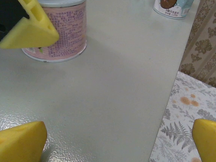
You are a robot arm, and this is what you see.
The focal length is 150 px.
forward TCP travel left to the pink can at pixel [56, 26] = 6.8 centimeters
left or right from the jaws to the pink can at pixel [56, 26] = left
